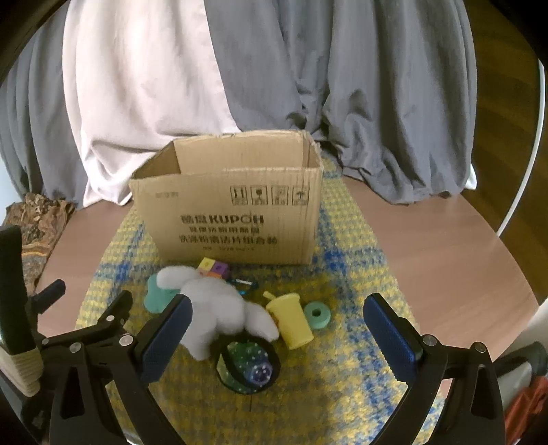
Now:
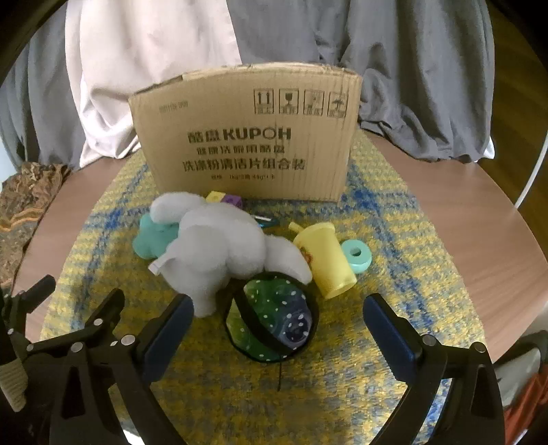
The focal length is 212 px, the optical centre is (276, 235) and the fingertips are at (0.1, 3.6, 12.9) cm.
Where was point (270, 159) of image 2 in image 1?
[248, 237]
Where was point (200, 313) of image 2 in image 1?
[199, 358]
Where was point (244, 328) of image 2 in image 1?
[227, 372]
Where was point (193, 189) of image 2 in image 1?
[189, 255]
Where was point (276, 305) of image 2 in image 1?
[247, 360]
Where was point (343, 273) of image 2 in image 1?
[302, 333]
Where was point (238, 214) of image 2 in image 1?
[224, 287]
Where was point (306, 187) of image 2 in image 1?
[280, 256]
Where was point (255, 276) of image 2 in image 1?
[236, 336]
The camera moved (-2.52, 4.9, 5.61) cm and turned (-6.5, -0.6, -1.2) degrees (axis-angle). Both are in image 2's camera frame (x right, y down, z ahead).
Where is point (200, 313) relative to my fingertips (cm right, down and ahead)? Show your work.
Same point in image 1: (199, 358)
Lens distortion: too large to triangulate
Estimated depth ≈ 15.2 cm
Right of the camera ≈ -6.0 cm
Down from the camera ≈ 6.2 cm
Offset = (right, down, depth) - fingertips = (-6.0, 6.2, 15.2) - (0.1, 3.6, 12.9) = (-6.1, 2.6, 2.3) cm
Between the fingers? no
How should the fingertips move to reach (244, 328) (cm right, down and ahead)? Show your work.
Same point in image 1: (227, 372)
Lens distortion: too large to triangulate
Estimated depth ≈ 11.2 cm
Right of the camera ≈ -1.8 cm
Down from the camera ≈ 5.3 cm
Offset = (right, down, depth) - fingertips = (-1.8, 5.3, 11.2) - (0.1, 3.6, 12.9) = (-1.9, 1.7, -1.7) cm
Between the fingers? maybe
